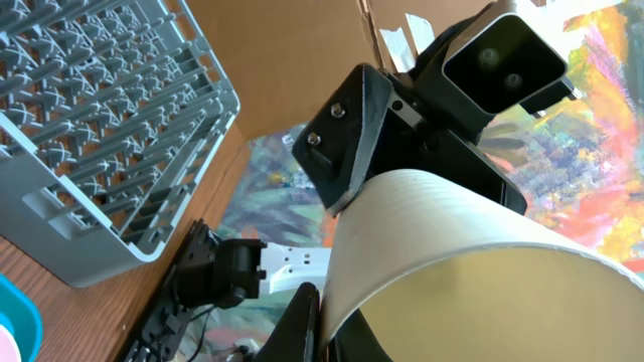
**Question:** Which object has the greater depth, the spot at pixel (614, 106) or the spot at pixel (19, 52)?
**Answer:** The spot at pixel (614, 106).

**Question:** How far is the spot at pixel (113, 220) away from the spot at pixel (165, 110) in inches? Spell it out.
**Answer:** Ten inches.

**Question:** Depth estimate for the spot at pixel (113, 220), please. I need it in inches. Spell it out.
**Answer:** Seventeen inches.

